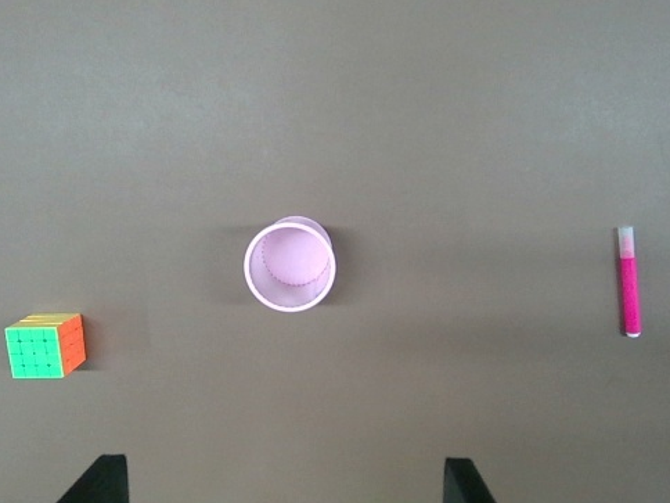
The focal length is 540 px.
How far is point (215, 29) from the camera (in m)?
0.578
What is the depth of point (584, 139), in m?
0.589
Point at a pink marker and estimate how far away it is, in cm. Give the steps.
Location: (625, 233)
Edge pixels: (625, 226), (633, 336)
Span in pixels = √((633 - 625)² + (336 - 226)²) = 110 px
True span ≈ 13.1 cm
Depth = focal length · true span / span in pixels = 540 · 13.1 / 110 = 64.3 cm
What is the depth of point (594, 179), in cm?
59.7
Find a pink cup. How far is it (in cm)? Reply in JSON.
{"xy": [290, 258], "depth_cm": 61.9}
